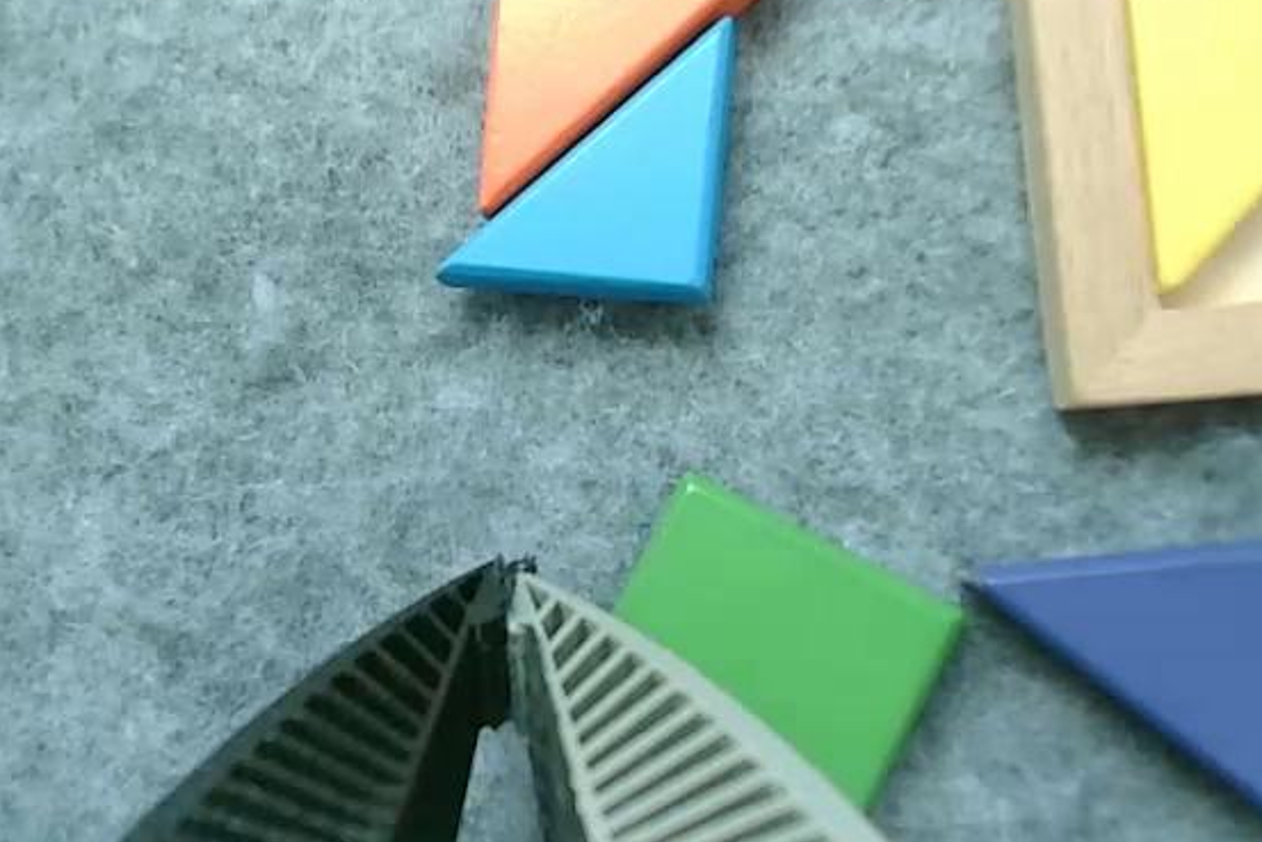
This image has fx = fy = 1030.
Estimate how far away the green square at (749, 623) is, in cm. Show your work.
True span: about 3.6 cm
Opposite edges: (634, 564), (918, 711)
Span in the image = sqrt((918 - 634)^2 + (711 - 564)^2) = 320 px
Depth = focal length * true span / span in the image = 1030 * 3.6 / 320 = 11.6 cm
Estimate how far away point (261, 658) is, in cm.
13.9
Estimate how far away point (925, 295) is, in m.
0.126
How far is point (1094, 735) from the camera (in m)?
0.120
